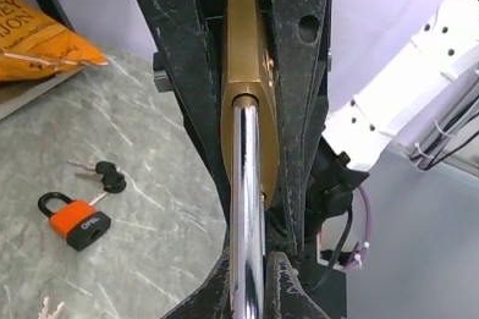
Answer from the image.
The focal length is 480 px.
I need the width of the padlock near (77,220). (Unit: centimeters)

4.3 cm or so.

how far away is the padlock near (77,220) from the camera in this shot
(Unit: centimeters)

I'd estimate 47.5 cm.

